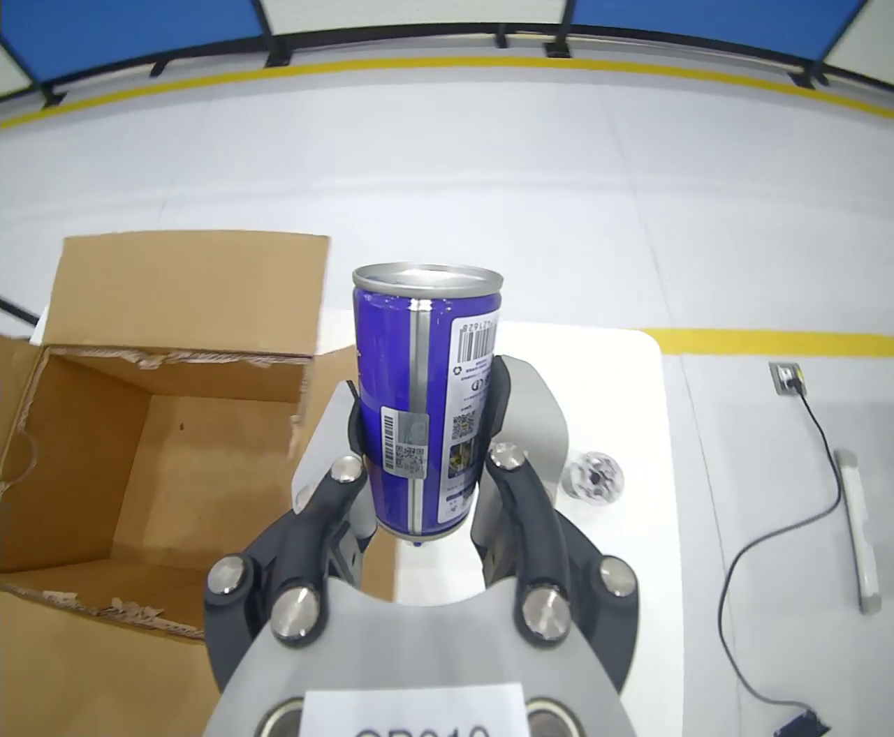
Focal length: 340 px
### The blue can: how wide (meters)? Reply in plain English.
The true width of the blue can is 0.036 m.

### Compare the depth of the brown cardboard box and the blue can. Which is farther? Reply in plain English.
Ranking the brown cardboard box and the blue can by depth, the farther comes out as the brown cardboard box.

